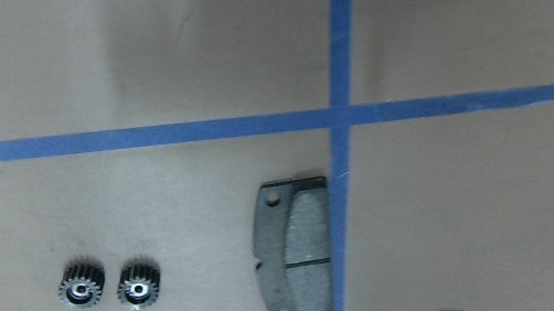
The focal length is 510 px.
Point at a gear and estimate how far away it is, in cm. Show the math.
Position in the image: (84, 279)
Edge pixels: (77, 308), (85, 263)
Apparent size = √((85 - 77)² + (308 - 263)²) = 46 px
Physical size ≈ 2.3 cm
Distance from the camera = focal length × physical size / apparent size = 510 × 2.3 / 46 = 25.5 cm
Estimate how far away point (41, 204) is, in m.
0.250
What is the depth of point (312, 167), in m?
0.259
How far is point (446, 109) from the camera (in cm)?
25.5
